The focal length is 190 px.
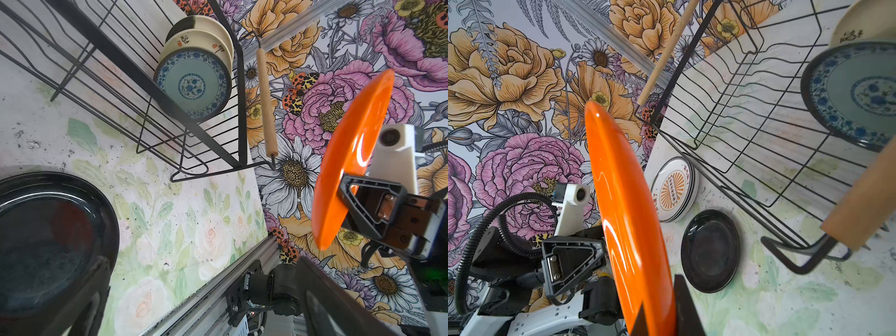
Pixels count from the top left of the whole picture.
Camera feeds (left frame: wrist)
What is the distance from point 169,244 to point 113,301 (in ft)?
0.37

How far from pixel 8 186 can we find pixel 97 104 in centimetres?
15.5

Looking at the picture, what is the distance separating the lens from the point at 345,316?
72 millimetres

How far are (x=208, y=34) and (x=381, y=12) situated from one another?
0.64 meters

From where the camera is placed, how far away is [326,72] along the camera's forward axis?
2.343ft

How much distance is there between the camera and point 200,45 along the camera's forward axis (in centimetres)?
34.6

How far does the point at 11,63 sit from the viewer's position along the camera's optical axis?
18.7 centimetres

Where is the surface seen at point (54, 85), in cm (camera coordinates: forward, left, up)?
(22.0, 22.2, 10.1)

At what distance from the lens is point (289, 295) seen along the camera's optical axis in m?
0.43

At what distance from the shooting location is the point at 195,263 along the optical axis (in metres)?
0.38

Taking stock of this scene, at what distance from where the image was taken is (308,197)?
29.23 inches

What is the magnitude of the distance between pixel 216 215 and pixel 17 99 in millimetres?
399

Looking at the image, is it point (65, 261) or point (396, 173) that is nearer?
point (65, 261)

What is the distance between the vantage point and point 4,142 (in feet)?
0.56

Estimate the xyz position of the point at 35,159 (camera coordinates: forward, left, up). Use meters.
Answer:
(0.191, 0.214, 0.009)

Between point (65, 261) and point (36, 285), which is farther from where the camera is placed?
point (65, 261)

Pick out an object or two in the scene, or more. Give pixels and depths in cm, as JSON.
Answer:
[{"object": "wooden handle", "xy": [265, 101], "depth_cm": 34.5}]

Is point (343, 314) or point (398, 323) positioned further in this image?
point (398, 323)
